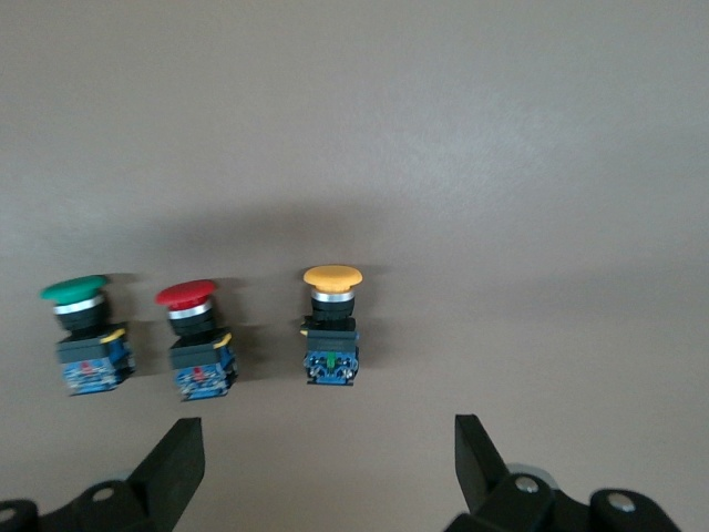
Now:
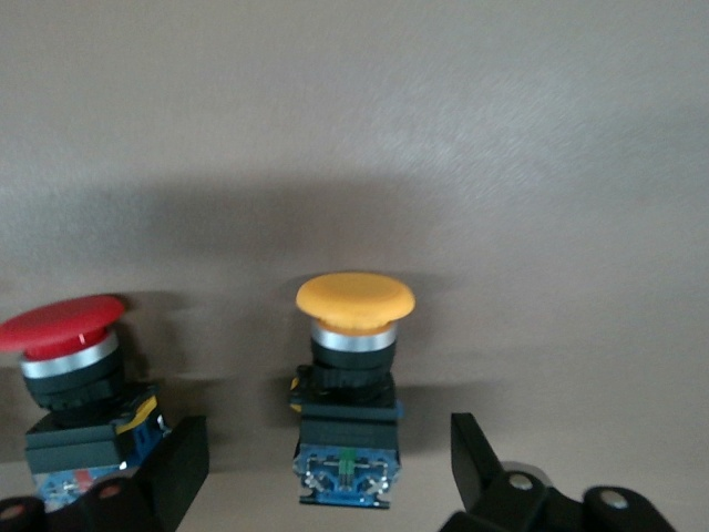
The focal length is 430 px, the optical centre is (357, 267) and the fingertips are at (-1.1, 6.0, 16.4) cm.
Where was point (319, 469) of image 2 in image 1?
[317, 364]
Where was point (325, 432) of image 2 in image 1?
[319, 344]
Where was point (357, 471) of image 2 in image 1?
[336, 365]
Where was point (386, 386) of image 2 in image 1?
[349, 320]
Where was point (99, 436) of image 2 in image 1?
[206, 349]
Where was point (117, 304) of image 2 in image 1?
[211, 284]
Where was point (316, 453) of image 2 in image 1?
[315, 356]
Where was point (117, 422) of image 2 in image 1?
[214, 342]
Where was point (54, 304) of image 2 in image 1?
[181, 284]
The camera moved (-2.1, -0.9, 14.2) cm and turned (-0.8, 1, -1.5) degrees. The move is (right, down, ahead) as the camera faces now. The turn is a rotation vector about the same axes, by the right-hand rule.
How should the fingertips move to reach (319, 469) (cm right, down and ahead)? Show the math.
Same point in image 1: (317, 364)
Lens distortion: small
Corrected for the turn = (317, 364) rotated by (0.8, -1, 1.5) degrees = (307, 357)
Disparity in y = 357 - 469 = -112 px
Pixels from centre = 357 - 267 = 90 px
Depth = (focal length · move down - pixels from centre · move ahead) / disparity = (430 · (-0.9) - 90 · 14.2) / (-112) = (-387 - 1278) / (-112) = -1665 / (-112) = 14.9 cm
Right of the camera = (x - centre x) · depth / focal length = (319 - 357) · 14.9 / 430 = -1.3 cm
Down from the camera = (y - centre y) · depth / focal length = (469 - 267) · 14.9 / 430 = 7.0 cm
Offset = (right, down, depth) - fingertips = (-1.3, 7.0, 14.9) - (-1.1, 6.0, 16.4) = (-0.2, 1.0, -1.5) cm
If I closed now, would that point be between the fingertips? yes
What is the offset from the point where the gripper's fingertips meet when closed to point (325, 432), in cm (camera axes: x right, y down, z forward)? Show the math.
Same point in image 1: (319, 344)
Lens distortion: small
Corrected for the turn = (319, 344) rotated by (0.8, -1, 1.5) degrees = (310, 337)
Disparity in y = 337 - 432 = -95 px
Pixels from centre = 337 - 267 = 70 px
Depth = (focal length · move down - pixels from centre · move ahead) / disparity = (430 · (-0.9) - 70 · 14.2) / (-95) = (-387 - 994) / (-95) = -1381 / (-95) = 14.5 cm
Right of the camera = (x - centre x) · depth / focal length = (325 - 357) · 14.5 / 430 = -1.1 cm
Down from the camera = (y - centre y) · depth / focal length = (432 - 267) · 14.5 / 430 = 5.6 cm
Offset = (right, down, depth) - fingertips = (-1.1, 5.6, 14.5) - (-1.1, 6.0, 16.4) = (0.0, -0.4, -1.9) cm
If I closed now, would that point be between the fingertips? yes
